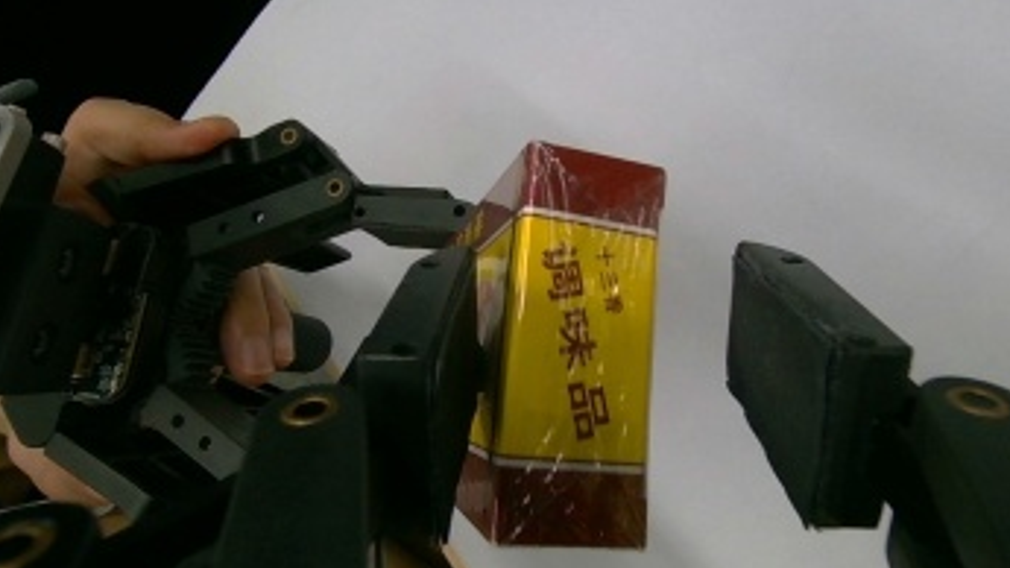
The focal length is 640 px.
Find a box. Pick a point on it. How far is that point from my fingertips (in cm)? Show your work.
Where the fingertips would meet: pixel (602, 285), depth ≈ 11.2 cm
Box: pixel (560, 232), depth ≈ 10.9 cm
Ahead = object depth - fingertip depth = 10.9 - 11.2 = -0.3 cm
Right of the fingertips ≈ -0.7 cm
Down from the fingertips ≈ -0.9 cm
Distance = √(ahead² + right² + down²) = √((-0.3)² + (-0.7)² + (-0.9)²) = 1.2 cm
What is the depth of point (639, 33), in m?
0.326
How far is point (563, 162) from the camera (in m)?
0.112
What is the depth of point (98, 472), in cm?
15.7
